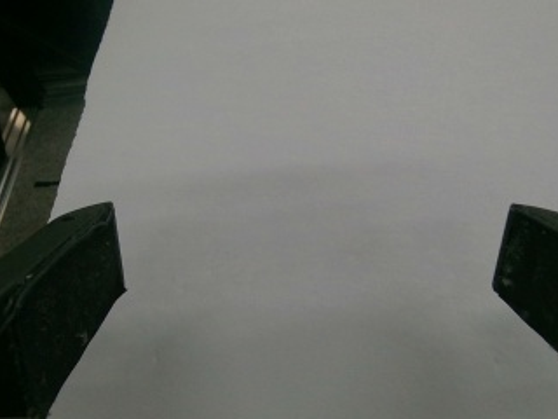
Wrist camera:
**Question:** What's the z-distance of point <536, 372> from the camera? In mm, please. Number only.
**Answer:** 115

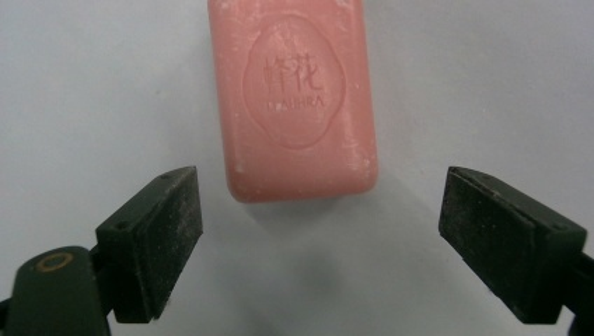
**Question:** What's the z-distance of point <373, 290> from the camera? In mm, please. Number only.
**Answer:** 127

